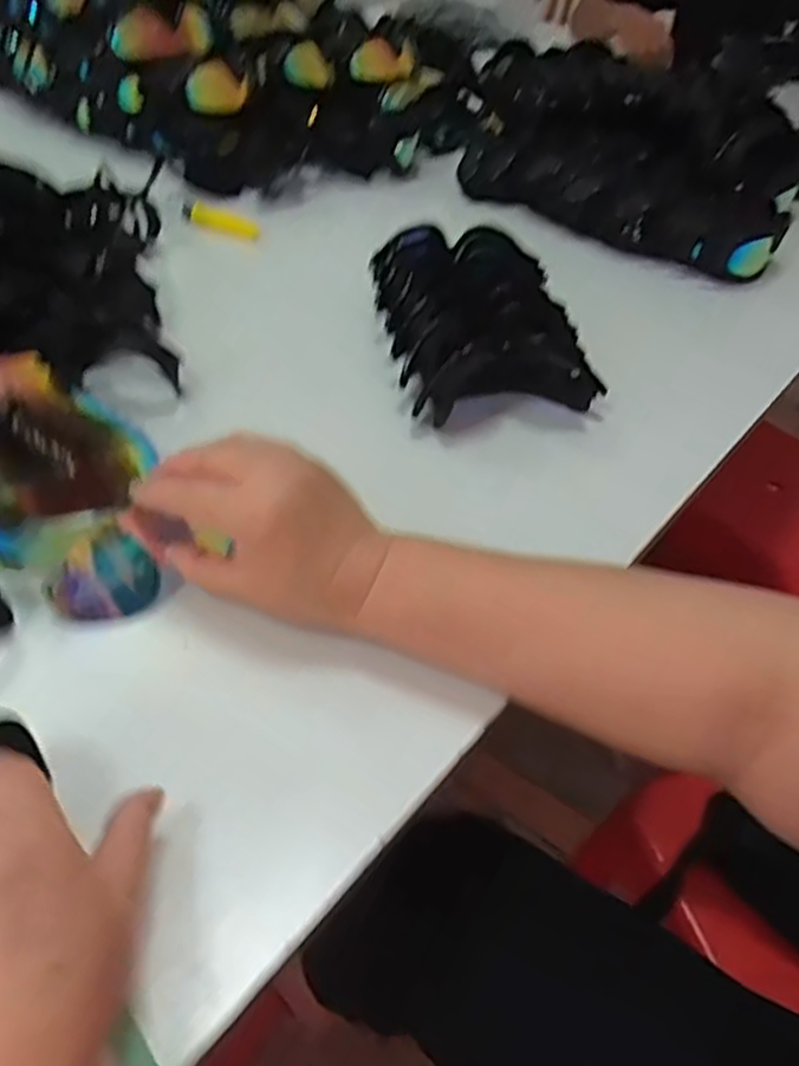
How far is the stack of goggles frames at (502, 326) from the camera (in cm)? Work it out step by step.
Edge pixels: (372, 257), (605, 393)
Real span ≈ 22.2 cm
Span in pixels = √((605 - 372)² + (393 - 257)²) = 270 px
Focal length ≈ 840 px
Distance = focal length × real span / span in pixels = 840 × 22.2 / 270 = 69.1 cm
